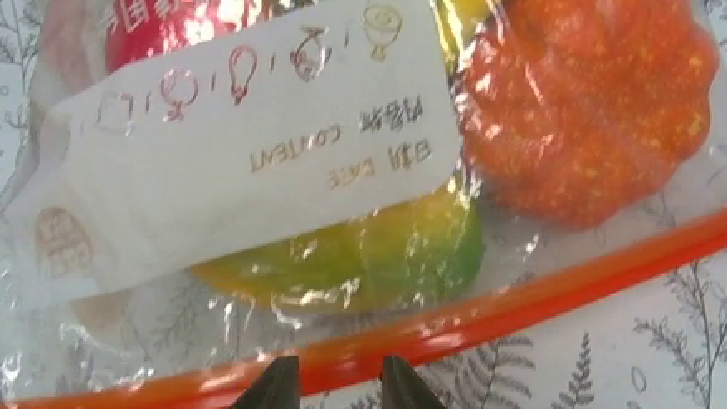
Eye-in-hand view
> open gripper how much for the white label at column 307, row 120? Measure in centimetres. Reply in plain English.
In reality, the white label at column 307, row 120 is 5.1 centimetres wide.
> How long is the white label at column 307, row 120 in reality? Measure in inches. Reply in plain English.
Measured along its longest side, the white label at column 307, row 120 is about 4.9 inches.
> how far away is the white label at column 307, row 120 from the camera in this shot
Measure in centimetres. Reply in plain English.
The white label at column 307, row 120 has a depth from the camera of 16.1 centimetres.
